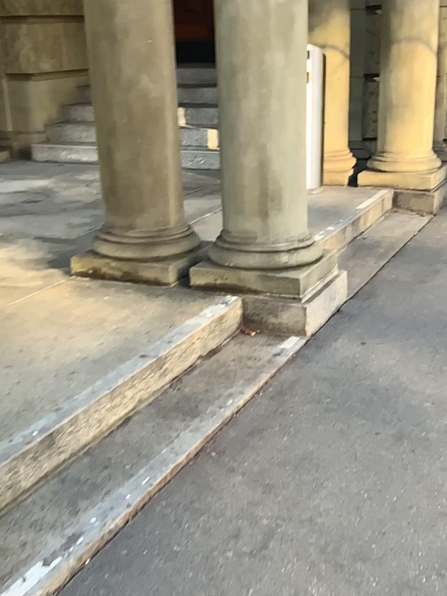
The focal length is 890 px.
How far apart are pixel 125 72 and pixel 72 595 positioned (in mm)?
2722

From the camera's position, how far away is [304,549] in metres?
2.48

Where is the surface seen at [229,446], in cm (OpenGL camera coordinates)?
(2, -52, -307)

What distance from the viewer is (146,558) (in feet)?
8.02

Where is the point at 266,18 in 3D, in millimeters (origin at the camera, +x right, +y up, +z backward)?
(192, 1205, -3960)

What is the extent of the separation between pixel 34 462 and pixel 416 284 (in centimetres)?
270

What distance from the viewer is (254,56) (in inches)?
159

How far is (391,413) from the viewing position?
10.9 ft

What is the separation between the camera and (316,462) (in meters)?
2.96

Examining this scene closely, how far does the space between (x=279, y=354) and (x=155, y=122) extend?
1.34m

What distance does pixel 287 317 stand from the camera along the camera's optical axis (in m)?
4.14

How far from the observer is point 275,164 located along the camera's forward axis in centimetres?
415

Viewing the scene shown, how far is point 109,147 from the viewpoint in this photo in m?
4.47

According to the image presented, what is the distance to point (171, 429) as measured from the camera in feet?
10.3

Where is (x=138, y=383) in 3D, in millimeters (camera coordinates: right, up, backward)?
(-318, -322, -3308)
